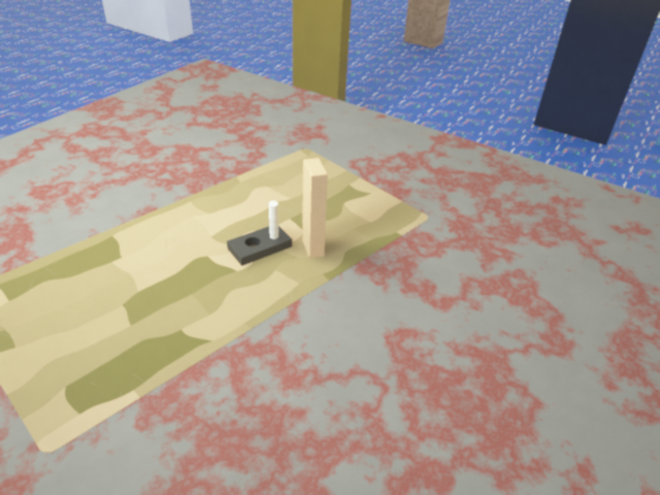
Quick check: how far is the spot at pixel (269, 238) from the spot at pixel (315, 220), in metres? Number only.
0.08
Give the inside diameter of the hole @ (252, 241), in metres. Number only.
0.02
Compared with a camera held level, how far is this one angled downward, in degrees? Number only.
39
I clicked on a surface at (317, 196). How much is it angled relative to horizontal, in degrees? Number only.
90
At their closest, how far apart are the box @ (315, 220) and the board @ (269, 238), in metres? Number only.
0.02
